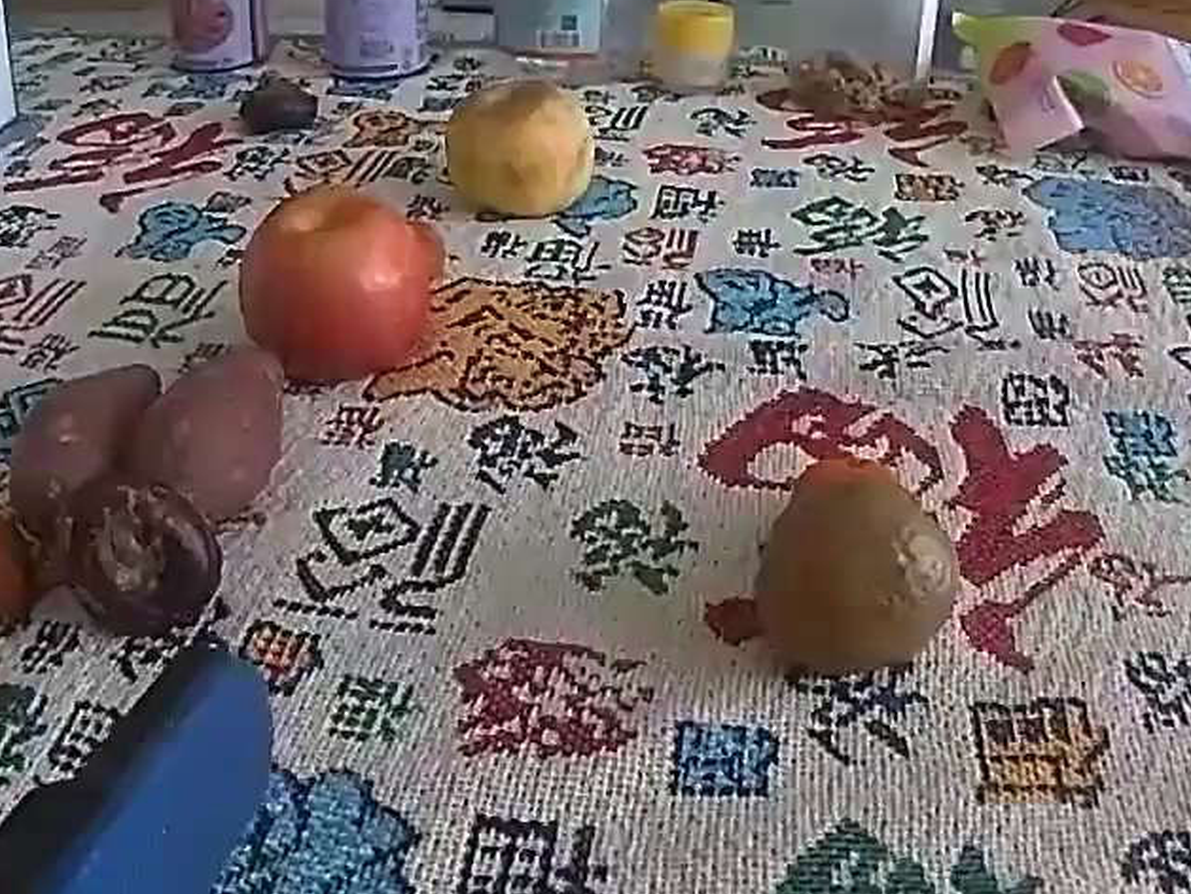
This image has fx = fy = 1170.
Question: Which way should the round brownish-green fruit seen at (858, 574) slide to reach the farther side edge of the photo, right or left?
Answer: left

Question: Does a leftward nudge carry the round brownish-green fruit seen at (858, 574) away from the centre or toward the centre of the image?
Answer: toward the centre

